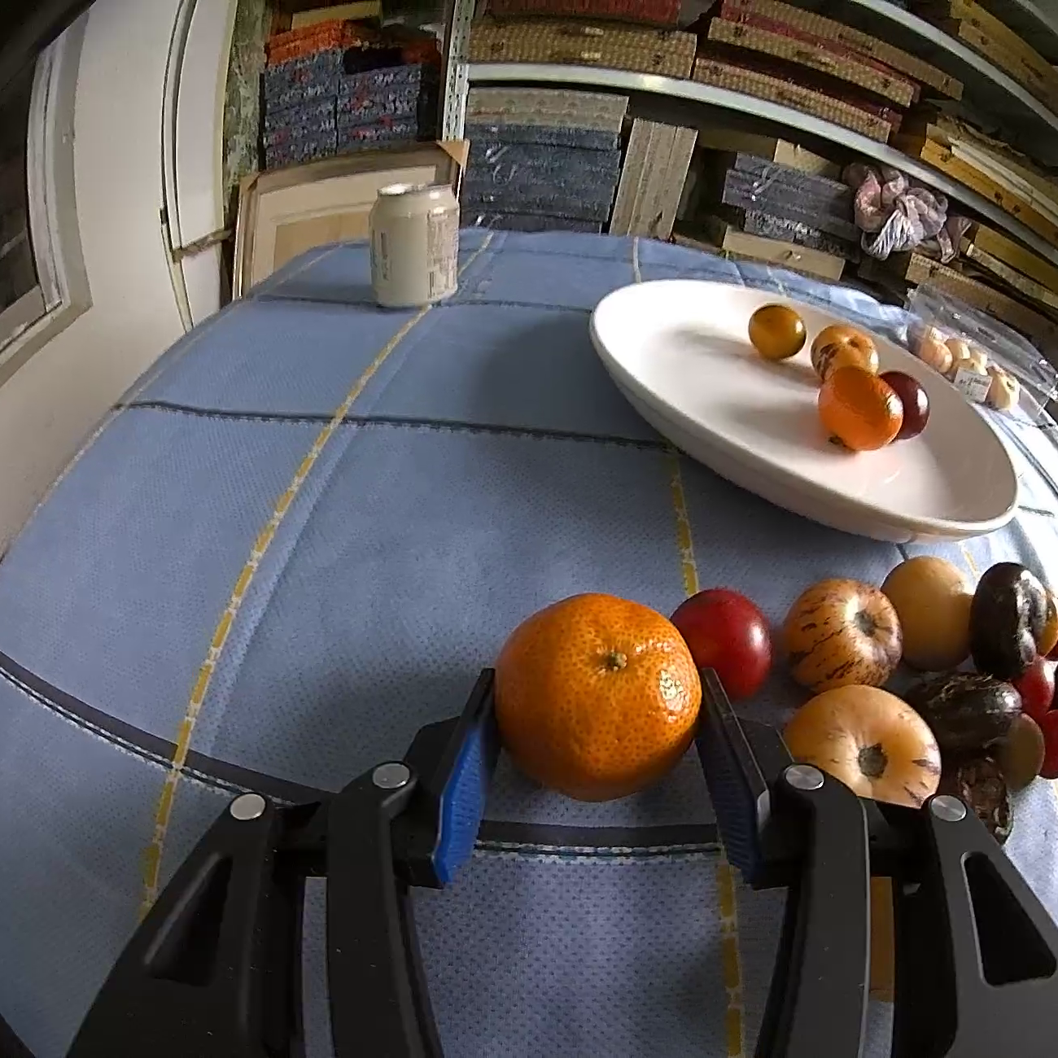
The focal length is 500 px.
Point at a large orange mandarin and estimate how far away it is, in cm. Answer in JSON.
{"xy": [597, 697], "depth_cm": 9.3}
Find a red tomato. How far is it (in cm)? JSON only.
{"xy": [723, 640], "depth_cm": 12.6}
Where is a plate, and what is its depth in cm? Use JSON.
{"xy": [679, 383], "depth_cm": 25.5}
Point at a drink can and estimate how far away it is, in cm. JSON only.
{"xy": [414, 245], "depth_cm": 27.2}
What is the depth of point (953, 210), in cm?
90.3
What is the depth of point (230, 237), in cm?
88.5
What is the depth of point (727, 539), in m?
0.19
